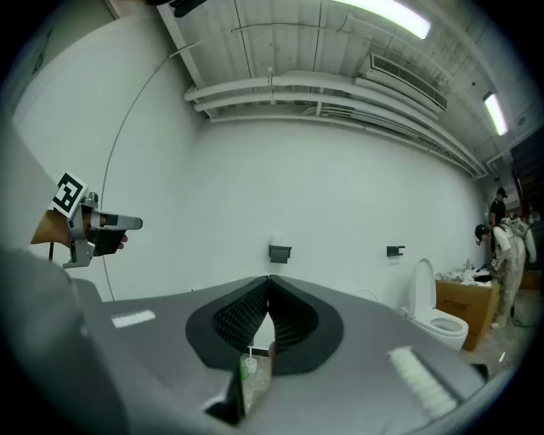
Looking at the point at (303, 206) and the holder at (279, 251), the camera sits closer to the holder at (279, 251).
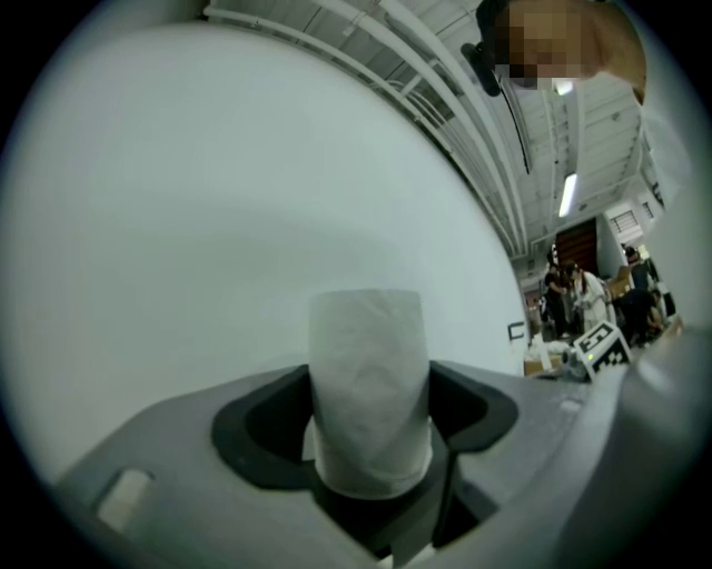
Looking at the toilet paper roll at (366, 366) and the point at (481, 343), the camera sits closer to the toilet paper roll at (366, 366).
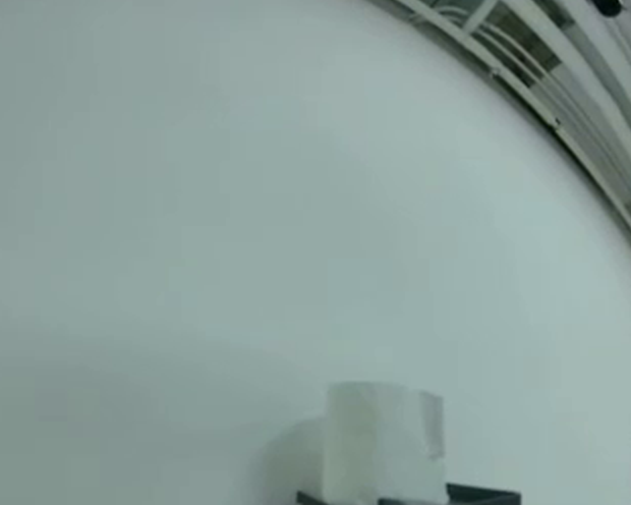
Looking at the plain white wall at (84, 243) and the point at (599, 257), the camera sits closer to the plain white wall at (84, 243).
